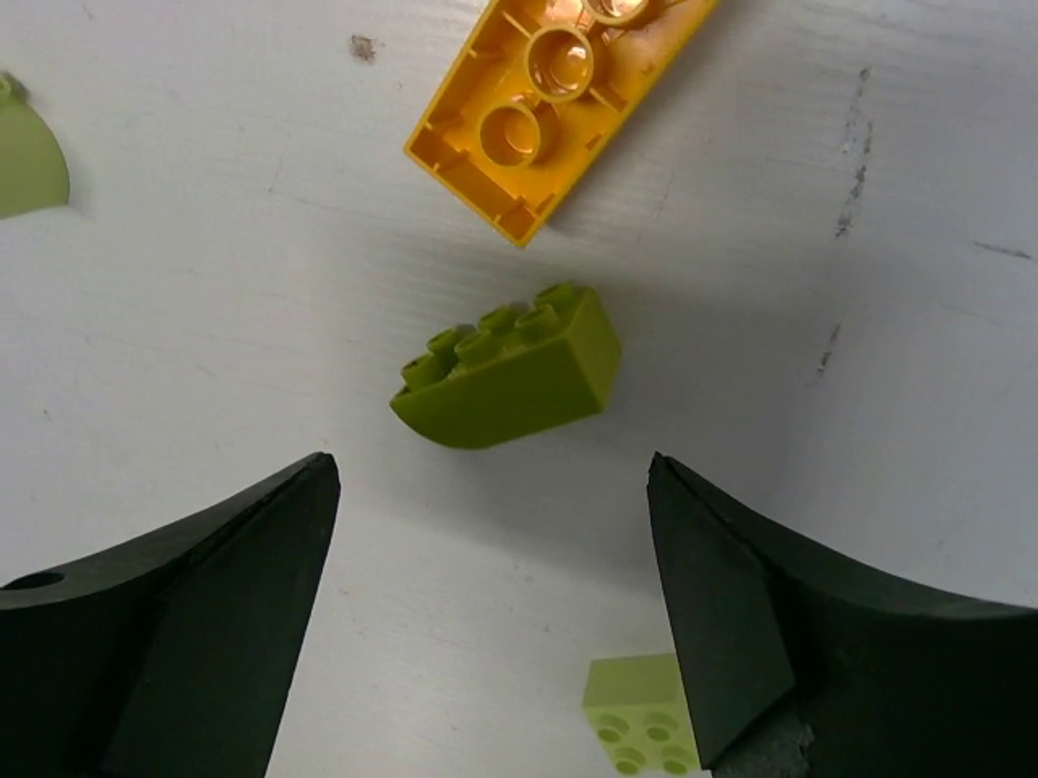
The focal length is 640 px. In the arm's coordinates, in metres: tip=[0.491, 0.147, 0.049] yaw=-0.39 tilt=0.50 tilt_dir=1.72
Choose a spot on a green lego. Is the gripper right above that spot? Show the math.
Green lego: at (513, 376)
Going straight down, the gripper lands at: (527, 410)
Offset right in the picture ≈ 0.006 m, ignoring height (the point only appears left of the landing spot because of the viewpoint)
Offset up in the picture ≈ 0.025 m
Picture right, in the arm's axes = (cos(yaw), sin(yaw)) = (cos(-0.39), sin(-0.39)) = (0.925, -0.380)
Picture up, in the arm's axes = (-sin(yaw), cos(yaw)) = (0.380, 0.925)
Move = offset right × picture right + offset up × picture up = 0.006 × (0.925, -0.380) + 0.025 × (0.380, 0.925) = (0.015, 0.021) m
New position = tip + move = (0.491, 0.147) + (0.015, 0.021) = (0.506, 0.168) m
Distance to move = √(0.015² + 0.021²) = 0.026 m
Lined up (within 0.02 m)? 0.026 ≥ 0.02, so no
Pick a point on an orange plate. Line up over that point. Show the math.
Orange plate: at (545, 80)
Going straight down, the gripper lands at: (527, 410)
Offset right in the picture ≈ 0.008 m
Offset up in the picture ≈ 0.082 m
Picture right, in the arm's axes = (cos(yaw), sin(yaw)) = (cos(-0.39), sin(-0.39)) = (0.925, -0.380)
Picture up, in the arm's axes = (-sin(yaw), cos(yaw)) = (0.380, 0.925)
Move = offset right × picture right + offset up × picture up = 0.008 × (0.925, -0.380) + 0.082 × (0.380, 0.925) = (0.039, 0.073) m
New position = tip + move = (0.491, 0.147) + (0.039, 0.073) = (0.530, 0.220) m
Distance to move = √(0.039² + 0.073²) = 0.083 m
Lined up before the move (within 0.02 m)? 0.083 ≥ 0.02, so no
